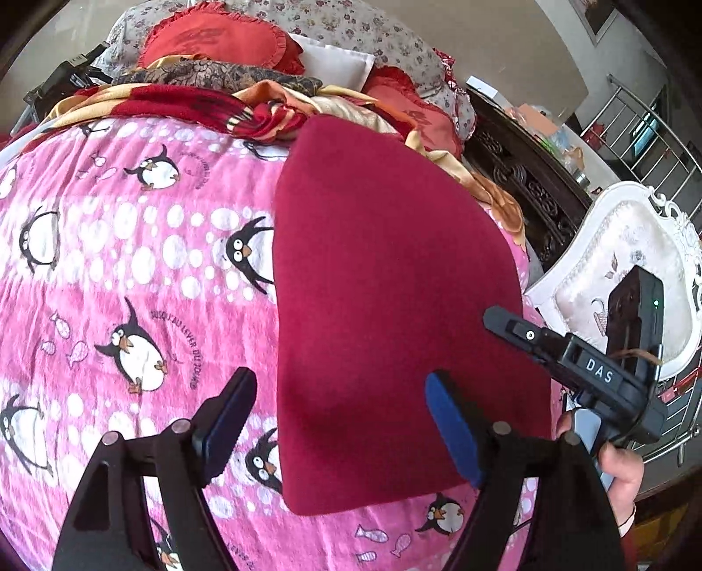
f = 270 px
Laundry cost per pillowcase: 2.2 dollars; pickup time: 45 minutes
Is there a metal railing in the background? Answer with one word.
Yes
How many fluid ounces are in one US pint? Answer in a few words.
16 US fluid ounces
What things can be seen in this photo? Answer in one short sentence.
There is a bed with a penguin blanket, a folded piece of cloth, some pillows, an ornate white chair and a hand holding a black device.
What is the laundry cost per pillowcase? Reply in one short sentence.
The laundry cost is 2.2 dollars per pillowcase.
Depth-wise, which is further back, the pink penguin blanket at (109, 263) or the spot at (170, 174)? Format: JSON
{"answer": "spot at (170, 174)"}
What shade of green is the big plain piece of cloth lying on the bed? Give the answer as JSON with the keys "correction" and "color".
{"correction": "The cloth is not green", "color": "dark red"}
